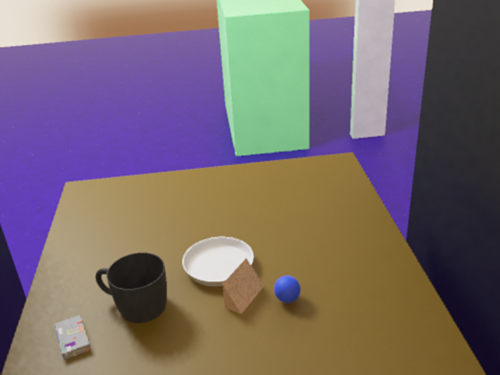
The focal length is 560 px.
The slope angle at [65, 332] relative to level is 0 deg.
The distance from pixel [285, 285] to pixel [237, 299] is 0.080 metres.
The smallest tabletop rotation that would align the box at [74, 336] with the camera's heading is 24 deg.
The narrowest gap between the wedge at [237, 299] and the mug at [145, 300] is 0.091 metres.
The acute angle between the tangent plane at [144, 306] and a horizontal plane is 85 deg.
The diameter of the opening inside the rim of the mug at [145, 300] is 0.088 metres.
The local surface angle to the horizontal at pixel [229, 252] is 0 deg.
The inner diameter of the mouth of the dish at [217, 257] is 0.122 metres.
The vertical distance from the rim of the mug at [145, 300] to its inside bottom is 0.072 metres.
